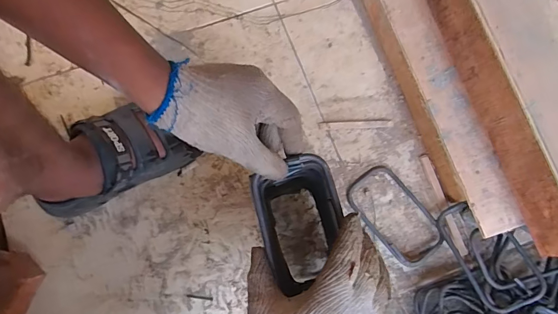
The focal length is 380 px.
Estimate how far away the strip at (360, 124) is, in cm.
59.2
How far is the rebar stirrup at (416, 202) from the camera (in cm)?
55.6
